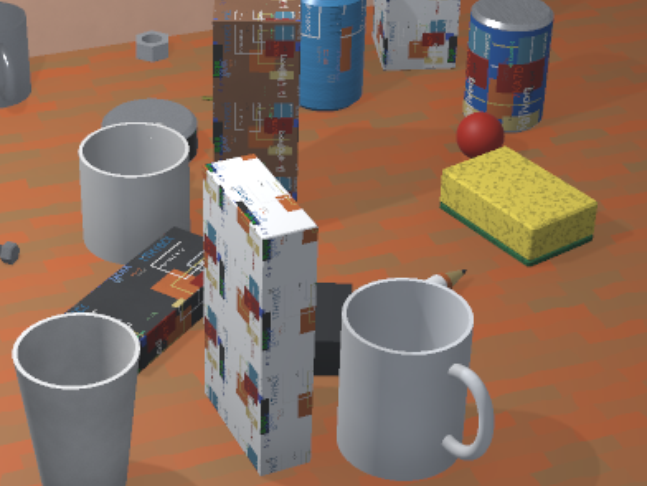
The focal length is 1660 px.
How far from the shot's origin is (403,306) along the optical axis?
1.153 meters

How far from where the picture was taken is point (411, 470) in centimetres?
112.5

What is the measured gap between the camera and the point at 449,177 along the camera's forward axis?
139.6 cm

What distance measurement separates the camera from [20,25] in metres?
1.523

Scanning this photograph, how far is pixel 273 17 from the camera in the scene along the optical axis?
1280mm

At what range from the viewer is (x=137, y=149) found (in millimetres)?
1375

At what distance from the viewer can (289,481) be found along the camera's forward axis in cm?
112.5

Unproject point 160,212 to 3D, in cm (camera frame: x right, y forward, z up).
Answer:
(-12.9, 131.7, 2.4)

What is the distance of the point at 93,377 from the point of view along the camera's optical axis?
1.111 metres

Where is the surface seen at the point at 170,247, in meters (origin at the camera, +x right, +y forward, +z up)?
(-0.120, 1.307, -0.003)

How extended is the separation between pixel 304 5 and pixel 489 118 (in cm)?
19.6

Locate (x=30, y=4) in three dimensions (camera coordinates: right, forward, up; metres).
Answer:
(-0.339, 1.907, 0.276)

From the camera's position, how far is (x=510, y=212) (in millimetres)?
1347
